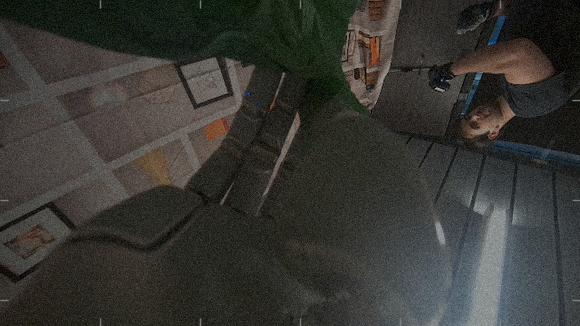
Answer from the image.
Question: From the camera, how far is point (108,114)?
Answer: Approximately 36.9 centimetres.

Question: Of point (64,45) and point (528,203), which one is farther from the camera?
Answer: Point (528,203).

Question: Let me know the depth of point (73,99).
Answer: That's 33.3 centimetres.

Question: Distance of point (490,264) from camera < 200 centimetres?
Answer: Yes.

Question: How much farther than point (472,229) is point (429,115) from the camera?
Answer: Estimated 58.1 centimetres.

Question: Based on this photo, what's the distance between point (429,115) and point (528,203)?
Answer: About 88.6 centimetres, straight-line.

